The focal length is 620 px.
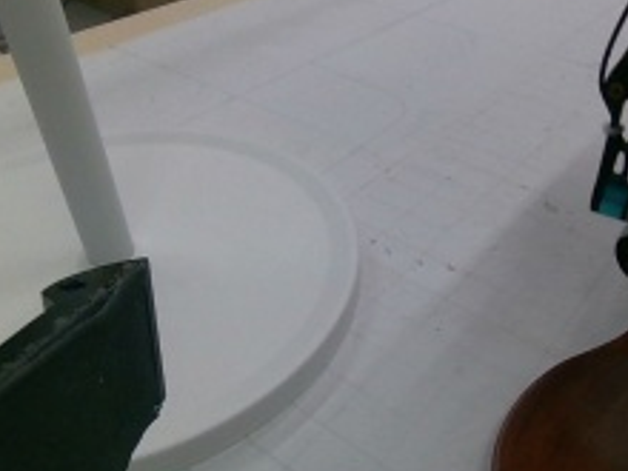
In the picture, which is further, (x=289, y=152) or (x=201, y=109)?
(x=201, y=109)

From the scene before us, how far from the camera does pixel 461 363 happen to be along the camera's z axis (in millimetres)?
226

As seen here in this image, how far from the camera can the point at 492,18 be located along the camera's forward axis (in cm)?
54.1

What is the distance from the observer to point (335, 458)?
0.646ft

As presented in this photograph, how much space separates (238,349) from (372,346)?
5.0 centimetres

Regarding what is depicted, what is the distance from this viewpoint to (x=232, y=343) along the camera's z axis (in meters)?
0.23

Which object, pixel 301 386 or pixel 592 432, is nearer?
pixel 592 432

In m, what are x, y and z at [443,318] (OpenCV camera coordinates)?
(0.053, 0.034, 0.245)

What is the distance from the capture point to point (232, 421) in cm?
20.1

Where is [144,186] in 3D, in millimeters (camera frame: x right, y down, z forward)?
(-80, -23, 310)

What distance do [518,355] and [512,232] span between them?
0.08m

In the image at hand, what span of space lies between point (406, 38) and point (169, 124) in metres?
0.22

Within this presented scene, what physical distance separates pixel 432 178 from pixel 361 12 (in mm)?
272

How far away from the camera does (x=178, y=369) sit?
21.7 centimetres

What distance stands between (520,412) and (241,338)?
101mm

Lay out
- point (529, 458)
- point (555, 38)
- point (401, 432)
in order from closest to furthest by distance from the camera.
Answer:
point (529, 458) → point (401, 432) → point (555, 38)

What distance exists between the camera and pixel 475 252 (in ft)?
0.91

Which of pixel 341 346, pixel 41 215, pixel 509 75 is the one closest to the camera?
pixel 341 346

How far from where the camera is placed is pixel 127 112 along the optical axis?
0.39 metres

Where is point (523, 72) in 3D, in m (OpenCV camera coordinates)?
(0.157, -0.122, 0.448)

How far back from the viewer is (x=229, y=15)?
1.750ft

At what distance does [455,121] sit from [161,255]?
206 mm

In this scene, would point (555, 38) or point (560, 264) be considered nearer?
point (560, 264)
